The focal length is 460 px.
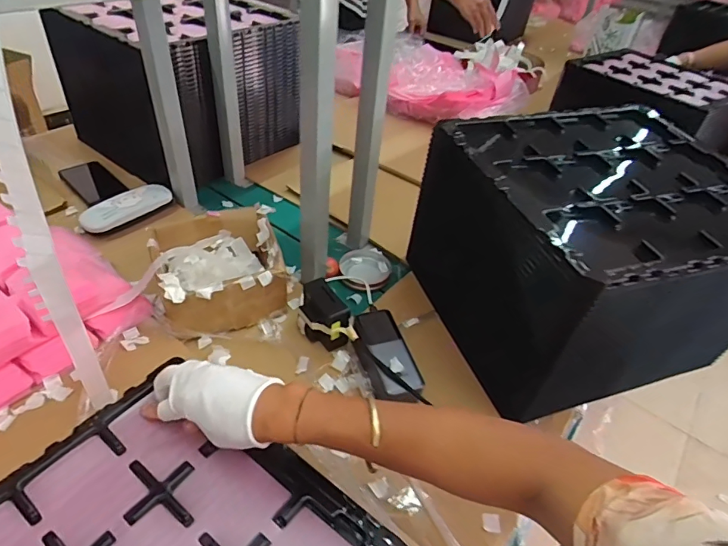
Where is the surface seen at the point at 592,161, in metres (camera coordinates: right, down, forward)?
(0.305, -0.148, 0.620)

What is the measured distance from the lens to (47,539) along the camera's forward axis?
403 millimetres

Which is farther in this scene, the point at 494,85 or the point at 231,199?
the point at 494,85

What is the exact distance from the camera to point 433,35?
215.8 cm

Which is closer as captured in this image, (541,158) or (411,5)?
(541,158)

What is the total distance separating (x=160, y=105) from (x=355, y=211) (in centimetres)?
36.4

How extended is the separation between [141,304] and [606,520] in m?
0.562

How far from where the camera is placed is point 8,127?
1.052 feet

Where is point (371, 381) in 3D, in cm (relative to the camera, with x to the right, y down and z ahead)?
(0.9, 14.0, 59.9)

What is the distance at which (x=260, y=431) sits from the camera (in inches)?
16.05

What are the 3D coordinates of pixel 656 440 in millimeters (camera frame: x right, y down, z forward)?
(914, 524, 1455)

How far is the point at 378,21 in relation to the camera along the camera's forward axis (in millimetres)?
600

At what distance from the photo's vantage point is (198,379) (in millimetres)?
441

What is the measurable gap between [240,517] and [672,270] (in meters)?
0.473

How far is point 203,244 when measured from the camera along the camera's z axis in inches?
28.49

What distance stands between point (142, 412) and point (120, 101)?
809 mm

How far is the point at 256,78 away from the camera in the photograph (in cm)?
95.4

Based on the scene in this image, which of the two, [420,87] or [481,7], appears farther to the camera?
[481,7]

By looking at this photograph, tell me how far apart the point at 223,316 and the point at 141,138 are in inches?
25.65

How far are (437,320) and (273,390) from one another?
0.350m

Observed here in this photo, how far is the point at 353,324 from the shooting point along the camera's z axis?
0.619m

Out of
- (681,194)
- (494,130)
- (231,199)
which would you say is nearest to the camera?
(681,194)

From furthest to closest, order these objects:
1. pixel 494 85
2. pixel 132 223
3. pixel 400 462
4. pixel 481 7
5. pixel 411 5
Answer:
pixel 411 5 → pixel 481 7 → pixel 494 85 → pixel 132 223 → pixel 400 462
